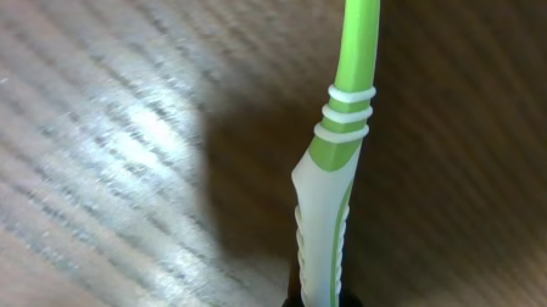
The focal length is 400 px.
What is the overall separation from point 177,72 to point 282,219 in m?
0.036

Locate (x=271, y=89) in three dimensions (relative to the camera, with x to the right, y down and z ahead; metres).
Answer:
(0.000, -0.012, 0.075)

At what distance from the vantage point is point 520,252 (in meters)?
0.085

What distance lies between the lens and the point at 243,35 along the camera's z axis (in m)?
0.073

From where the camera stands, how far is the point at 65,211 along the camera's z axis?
0.086m

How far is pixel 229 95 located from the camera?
76 millimetres

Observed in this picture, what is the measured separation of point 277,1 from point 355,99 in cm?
2.2

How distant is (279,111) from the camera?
0.077 metres

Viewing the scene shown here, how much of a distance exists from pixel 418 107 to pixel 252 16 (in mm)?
35

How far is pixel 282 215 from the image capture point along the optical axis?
0.084 meters

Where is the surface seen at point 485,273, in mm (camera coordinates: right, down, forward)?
(50, 28, 88)

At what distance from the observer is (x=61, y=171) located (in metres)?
0.083

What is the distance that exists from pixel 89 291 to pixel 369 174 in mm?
68

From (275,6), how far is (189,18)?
0.015 meters

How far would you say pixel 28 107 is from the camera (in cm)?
7.9

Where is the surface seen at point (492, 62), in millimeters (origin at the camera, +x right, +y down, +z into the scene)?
(41, -17, 72)

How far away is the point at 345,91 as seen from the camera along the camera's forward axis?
73mm
